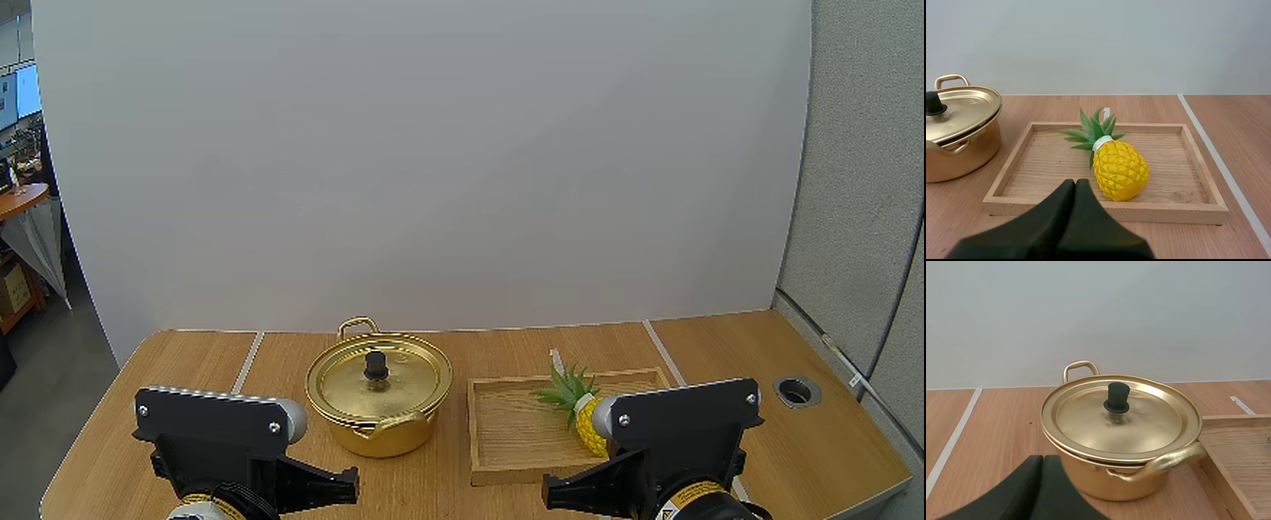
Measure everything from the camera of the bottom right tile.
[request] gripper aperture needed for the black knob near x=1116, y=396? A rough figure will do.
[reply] 0.02m.
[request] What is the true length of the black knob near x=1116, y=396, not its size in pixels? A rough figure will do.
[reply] 0.03m.
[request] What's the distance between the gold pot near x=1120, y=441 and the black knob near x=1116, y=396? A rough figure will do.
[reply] 0.05m.
